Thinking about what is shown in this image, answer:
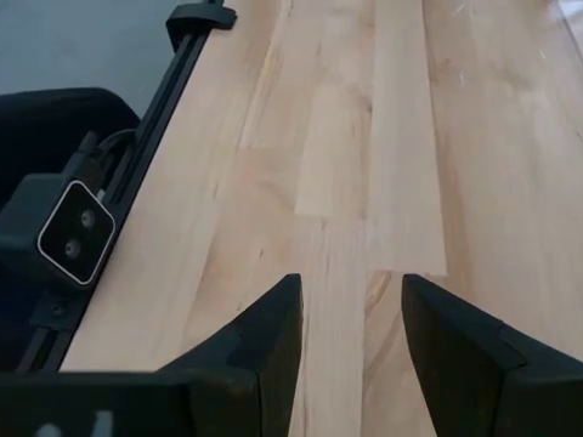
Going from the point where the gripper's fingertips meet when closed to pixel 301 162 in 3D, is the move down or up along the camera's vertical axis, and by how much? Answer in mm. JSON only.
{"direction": "up", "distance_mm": 58}

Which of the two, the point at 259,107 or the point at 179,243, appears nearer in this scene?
the point at 179,243

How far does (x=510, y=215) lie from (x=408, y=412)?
139mm

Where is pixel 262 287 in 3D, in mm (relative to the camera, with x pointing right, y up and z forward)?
(-16, -38, 223)

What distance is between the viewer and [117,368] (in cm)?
20.3

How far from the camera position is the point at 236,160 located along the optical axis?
0.28 metres

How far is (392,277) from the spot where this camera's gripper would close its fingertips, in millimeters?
121

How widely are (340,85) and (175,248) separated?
0.19 meters

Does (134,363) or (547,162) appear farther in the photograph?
(547,162)

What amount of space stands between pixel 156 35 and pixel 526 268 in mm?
2019

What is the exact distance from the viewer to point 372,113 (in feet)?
0.99

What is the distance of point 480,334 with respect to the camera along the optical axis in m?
0.07

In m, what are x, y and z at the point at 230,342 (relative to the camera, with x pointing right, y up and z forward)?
(-0.010, -0.021, 0.067)

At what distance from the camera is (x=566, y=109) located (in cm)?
29.3

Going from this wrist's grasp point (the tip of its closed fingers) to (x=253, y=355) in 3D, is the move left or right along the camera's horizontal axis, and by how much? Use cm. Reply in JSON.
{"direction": "left", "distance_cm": 2.5}

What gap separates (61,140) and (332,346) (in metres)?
0.51

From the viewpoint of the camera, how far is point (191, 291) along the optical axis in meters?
0.23

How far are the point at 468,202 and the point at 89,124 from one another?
513mm

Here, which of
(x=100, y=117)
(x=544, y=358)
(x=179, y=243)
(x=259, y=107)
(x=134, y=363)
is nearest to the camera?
(x=544, y=358)

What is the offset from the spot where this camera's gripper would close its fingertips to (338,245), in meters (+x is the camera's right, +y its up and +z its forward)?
(0.010, 0.003, 0.128)

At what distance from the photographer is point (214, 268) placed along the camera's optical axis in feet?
0.76

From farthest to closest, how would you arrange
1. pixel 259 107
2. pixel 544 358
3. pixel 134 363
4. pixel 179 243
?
pixel 259 107, pixel 179 243, pixel 134 363, pixel 544 358

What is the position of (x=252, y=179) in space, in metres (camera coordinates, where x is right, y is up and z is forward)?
(-0.026, 0.027, 0.270)

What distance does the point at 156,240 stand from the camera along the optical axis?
0.25 m

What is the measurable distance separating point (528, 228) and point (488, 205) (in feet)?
0.09

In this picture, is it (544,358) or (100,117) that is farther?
(100,117)

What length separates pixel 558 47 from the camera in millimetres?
340
